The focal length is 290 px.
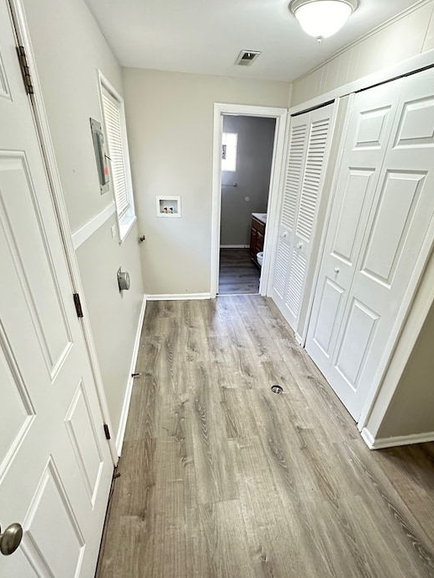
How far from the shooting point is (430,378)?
161 cm

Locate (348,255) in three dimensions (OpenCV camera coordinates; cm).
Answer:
(93, -22, 204)

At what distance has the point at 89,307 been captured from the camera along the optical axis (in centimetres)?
137

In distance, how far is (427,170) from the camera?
1404 mm

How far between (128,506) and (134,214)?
2.60m

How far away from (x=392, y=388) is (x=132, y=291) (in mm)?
2167

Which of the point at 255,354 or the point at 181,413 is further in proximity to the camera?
the point at 255,354

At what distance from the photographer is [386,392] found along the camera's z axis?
1.65 m

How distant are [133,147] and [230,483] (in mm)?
3019

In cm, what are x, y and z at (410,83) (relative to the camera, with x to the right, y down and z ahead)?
(98, -102, 152)

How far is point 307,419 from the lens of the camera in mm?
1980

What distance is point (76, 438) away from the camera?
1085 mm

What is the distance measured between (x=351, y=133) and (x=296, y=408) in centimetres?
197

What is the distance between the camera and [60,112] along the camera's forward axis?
47.9 inches

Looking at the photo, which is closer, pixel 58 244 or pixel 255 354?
pixel 58 244

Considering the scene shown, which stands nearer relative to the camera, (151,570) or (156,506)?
(151,570)

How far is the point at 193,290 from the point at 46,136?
9.13 feet

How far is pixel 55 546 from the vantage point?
2.79ft

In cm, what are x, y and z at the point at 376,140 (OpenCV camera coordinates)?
(96, -87, 178)

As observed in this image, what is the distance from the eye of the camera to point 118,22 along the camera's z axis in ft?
6.21

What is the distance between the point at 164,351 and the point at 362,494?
1.83 metres

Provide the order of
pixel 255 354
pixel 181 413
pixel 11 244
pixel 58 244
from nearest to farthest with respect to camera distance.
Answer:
1. pixel 11 244
2. pixel 58 244
3. pixel 181 413
4. pixel 255 354

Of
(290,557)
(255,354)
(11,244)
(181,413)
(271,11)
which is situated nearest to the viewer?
(11,244)
